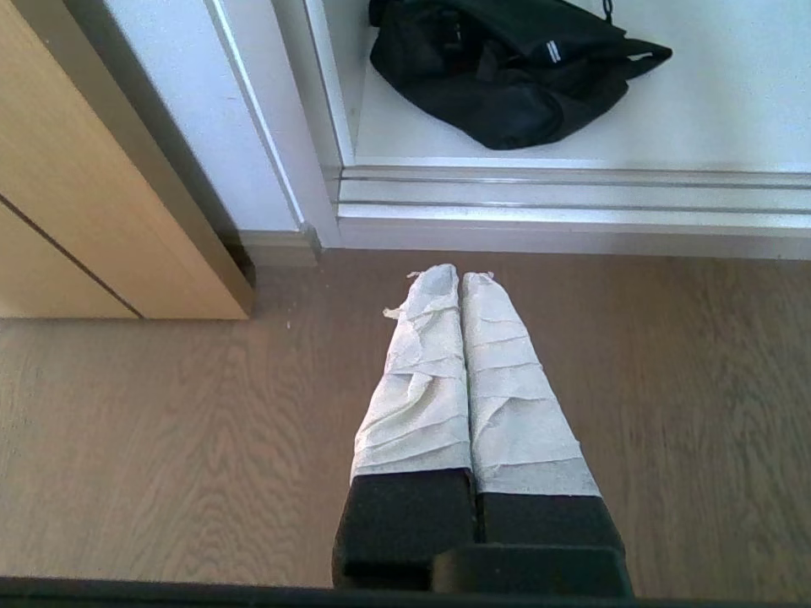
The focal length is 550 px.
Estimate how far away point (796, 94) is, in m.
0.808
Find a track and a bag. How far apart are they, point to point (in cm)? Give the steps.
Track: pixel (601, 190), depth ≈ 76.5 cm
Bag: pixel (508, 76), depth ≈ 72.3 cm
Gap in the image plane ≈ 19.9 cm
Depth gap = 76.5 - 72.3 = 4.2 cm
Distance = √(gap in the image plane² + depth gap²) = √(19.9² + 4.2²) = 20.3 cm
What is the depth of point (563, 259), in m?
0.806
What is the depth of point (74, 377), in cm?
78.3
